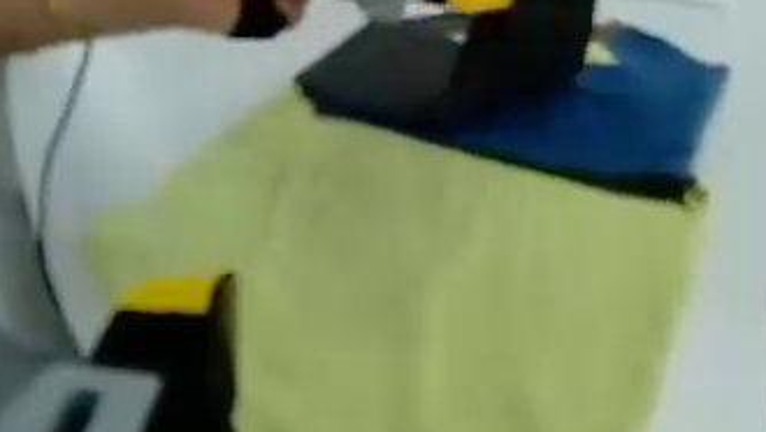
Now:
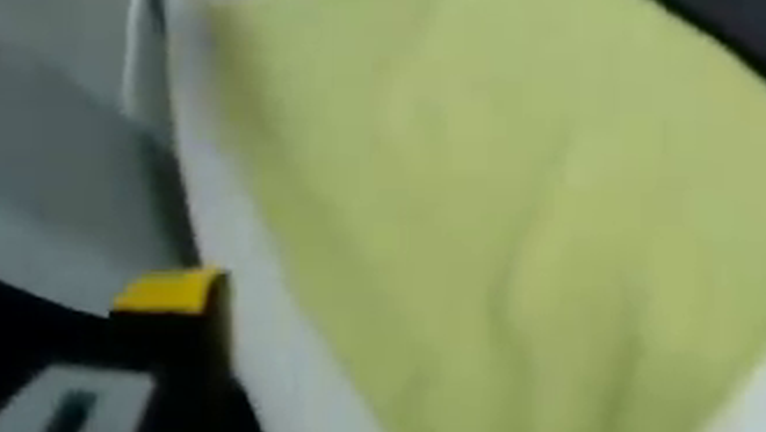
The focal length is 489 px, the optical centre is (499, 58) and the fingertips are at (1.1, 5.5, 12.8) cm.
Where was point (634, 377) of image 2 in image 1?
out of view
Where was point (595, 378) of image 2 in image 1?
out of view
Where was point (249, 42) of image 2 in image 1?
[125, 259]
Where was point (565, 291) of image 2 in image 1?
[457, 409]
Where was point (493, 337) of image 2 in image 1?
out of view
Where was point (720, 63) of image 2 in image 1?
[534, 185]
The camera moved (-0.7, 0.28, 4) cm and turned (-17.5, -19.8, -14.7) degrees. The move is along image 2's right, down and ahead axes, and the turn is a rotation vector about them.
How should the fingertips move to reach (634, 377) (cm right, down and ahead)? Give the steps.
Match in image 1: out of view, so can't triangulate
Depth ≈ 13.7 cm
Right of the camera ≈ 4.6 cm
Down from the camera ≈ 10.9 cm
From the fingertips = (right, down, depth) - fingertips = (4.6, 10.9, 13.7) - (1.1, 5.5, 12.8) = (3.5, 5.4, 0.9) cm
Between the fingers? no
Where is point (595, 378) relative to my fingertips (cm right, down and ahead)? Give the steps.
Match in image 1: out of view, so can't triangulate
Depth ≈ 13.8 cm
Right of the camera ≈ 3.3 cm
Down from the camera ≈ 10.9 cm
From the fingertips = (right, down, depth) - fingertips = (3.3, 10.9, 13.8) - (1.1, 5.5, 12.8) = (2.2, 5.4, 1.0) cm
Between the fingers? no
